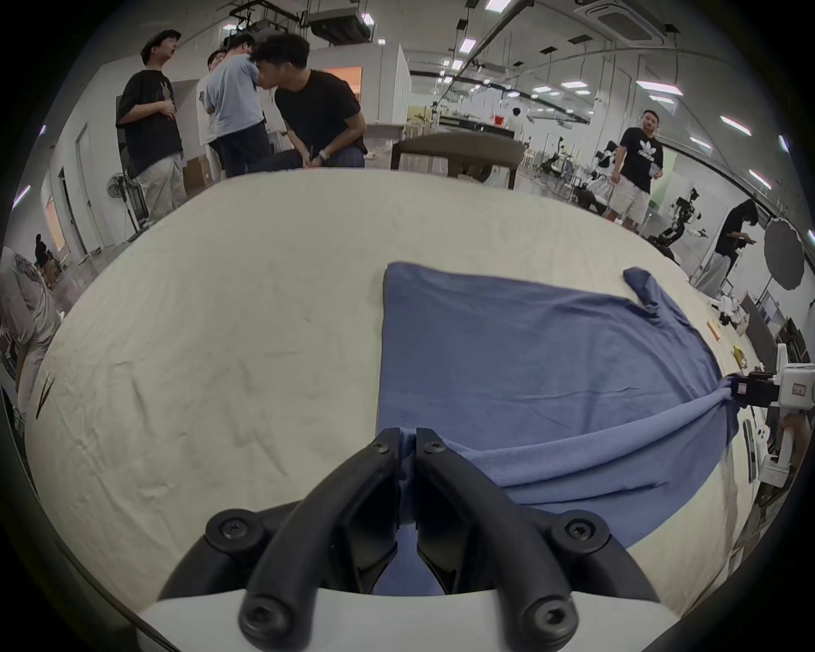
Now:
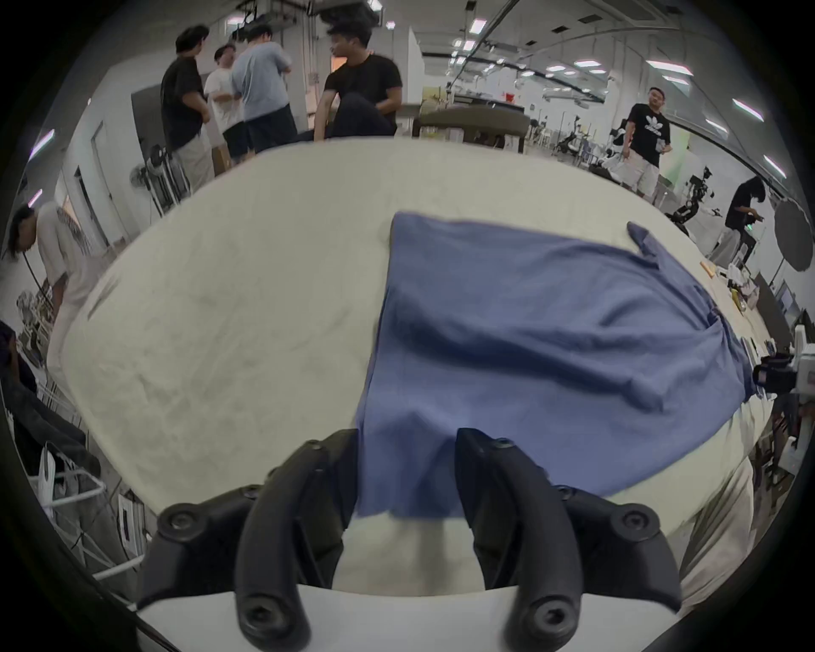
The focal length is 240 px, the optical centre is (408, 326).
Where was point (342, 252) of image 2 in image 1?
[243, 478]
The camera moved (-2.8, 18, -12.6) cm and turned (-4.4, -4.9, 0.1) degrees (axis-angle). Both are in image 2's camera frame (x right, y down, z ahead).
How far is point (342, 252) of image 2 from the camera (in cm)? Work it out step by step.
In image 1: (243, 478)
Lens distortion: too large to triangulate
Depth: about 26.1 cm
